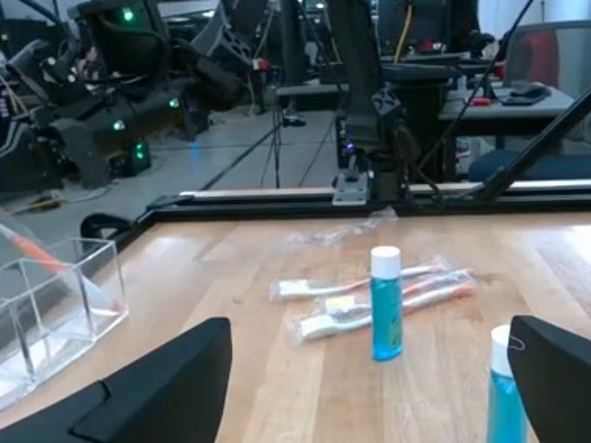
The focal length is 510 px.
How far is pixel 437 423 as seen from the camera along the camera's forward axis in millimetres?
325

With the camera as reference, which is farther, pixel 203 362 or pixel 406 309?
pixel 406 309

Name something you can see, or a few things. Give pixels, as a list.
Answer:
- wrapped toothbrush [13,231]

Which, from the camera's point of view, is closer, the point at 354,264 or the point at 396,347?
the point at 396,347

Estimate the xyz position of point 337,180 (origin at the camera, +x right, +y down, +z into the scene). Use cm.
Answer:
(7.3, -7.0, 86.8)

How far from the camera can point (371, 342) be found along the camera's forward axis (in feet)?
1.321

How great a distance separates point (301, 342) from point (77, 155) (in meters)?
0.241

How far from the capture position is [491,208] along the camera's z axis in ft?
2.350

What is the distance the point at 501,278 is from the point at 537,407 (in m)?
0.462

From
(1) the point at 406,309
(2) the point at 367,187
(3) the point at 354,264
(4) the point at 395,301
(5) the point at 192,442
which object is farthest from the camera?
(2) the point at 367,187

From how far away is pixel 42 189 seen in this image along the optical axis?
0.435 m

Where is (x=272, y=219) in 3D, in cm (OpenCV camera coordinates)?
(-3.5, -0.3, 77.0)

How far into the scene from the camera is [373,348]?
416 millimetres

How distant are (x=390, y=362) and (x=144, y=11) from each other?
0.370m

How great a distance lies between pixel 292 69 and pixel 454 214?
778 millimetres

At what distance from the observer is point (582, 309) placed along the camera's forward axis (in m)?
0.446

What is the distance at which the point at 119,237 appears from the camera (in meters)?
0.704

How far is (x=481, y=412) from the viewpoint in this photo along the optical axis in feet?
1.084
